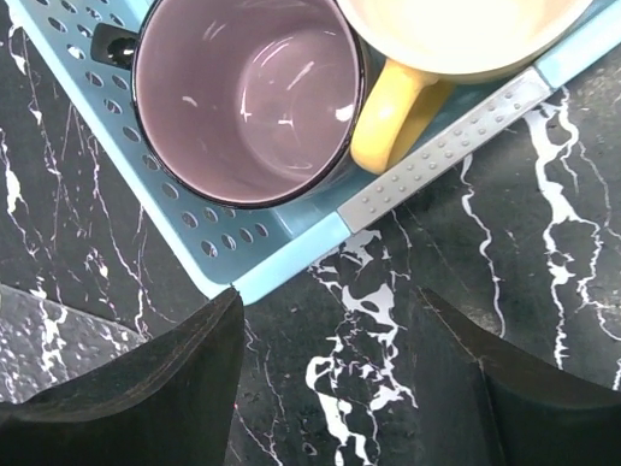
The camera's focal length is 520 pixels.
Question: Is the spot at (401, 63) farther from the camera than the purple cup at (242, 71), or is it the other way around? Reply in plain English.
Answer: That would be the purple cup at (242, 71).

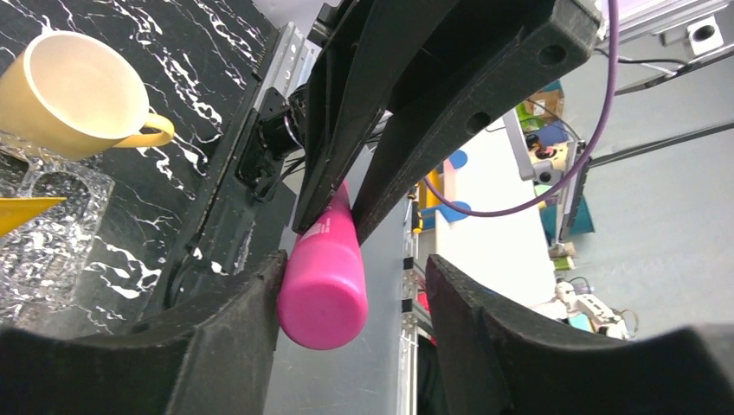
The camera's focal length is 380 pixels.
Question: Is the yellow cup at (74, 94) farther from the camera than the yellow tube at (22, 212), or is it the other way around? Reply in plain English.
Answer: That would be the yellow cup.

